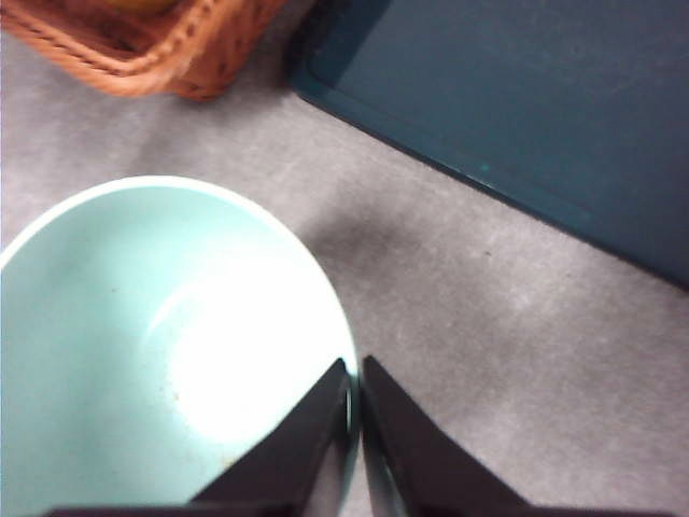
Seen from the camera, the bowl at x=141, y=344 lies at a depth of 17.9 cm.
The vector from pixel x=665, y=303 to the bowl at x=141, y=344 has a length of 20.7 cm.
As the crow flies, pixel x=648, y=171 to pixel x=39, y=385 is 24.6 cm.
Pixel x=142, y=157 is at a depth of 27.5 cm.
